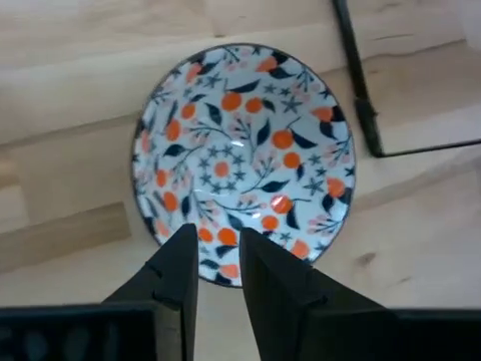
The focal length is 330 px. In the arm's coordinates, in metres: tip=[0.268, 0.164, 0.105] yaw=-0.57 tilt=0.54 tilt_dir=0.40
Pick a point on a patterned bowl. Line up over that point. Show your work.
Patterned bowl: at (245, 160)
Where the gripper would land: (157, 227)
Offset right in the image ≈ 0.057 m
Offset up in the image ≈ 0.043 m
Image right, in the arm's axes = (cos(yaw), sin(yaw)) = (cos(-0.57), sin(-0.57)) = (0.842, -0.540)
Image up, in the arm's axes = (-sin(yaw), cos(yaw)) = (0.540, 0.842)
Move = offset right · image right + offset up · image up = 0.057 · (0.842, -0.540) + 0.043 · (0.540, 0.842) = (0.071, 0.005) m
New position = tip + move = (0.268, 0.164) + (0.071, 0.005) = (0.339, 0.169) m
Distance to move = √(0.071² + 0.005²) = 0.071 m
Lined up before the move (within 0.02 m)? 0.071 ≥ 0.02, so no
